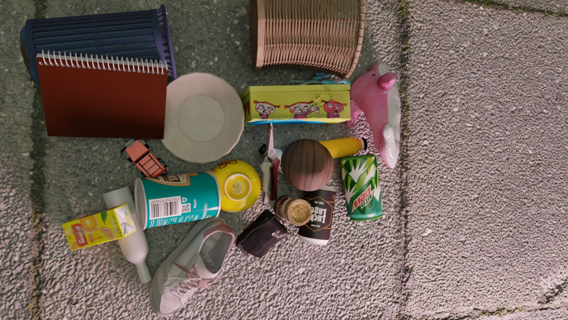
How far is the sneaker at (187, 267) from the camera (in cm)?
82.6
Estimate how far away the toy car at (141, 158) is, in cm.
83.0
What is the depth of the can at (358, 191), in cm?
93.9
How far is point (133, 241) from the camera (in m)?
0.794
